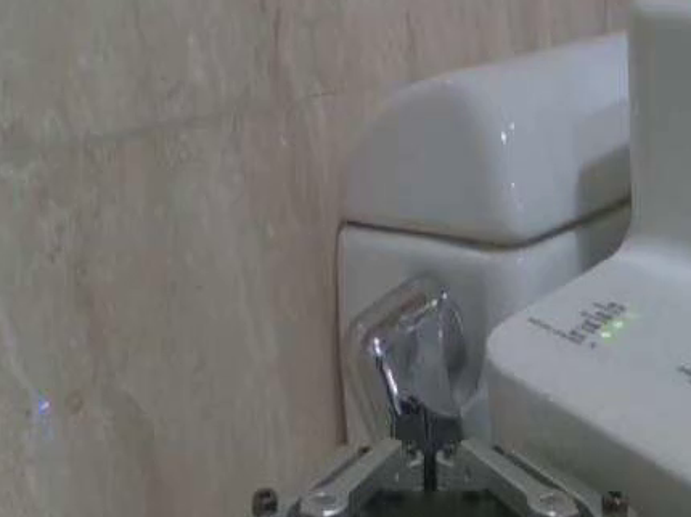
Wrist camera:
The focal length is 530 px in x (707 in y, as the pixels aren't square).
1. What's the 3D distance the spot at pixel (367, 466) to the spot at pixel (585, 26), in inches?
16.4 inches
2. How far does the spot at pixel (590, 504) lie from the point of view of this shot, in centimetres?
13.1 centimetres
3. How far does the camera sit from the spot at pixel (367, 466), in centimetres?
15.9 centimetres
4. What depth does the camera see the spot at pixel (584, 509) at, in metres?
0.130 metres
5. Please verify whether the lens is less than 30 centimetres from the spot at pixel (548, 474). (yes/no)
yes
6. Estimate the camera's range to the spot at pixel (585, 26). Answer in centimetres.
45.3 centimetres
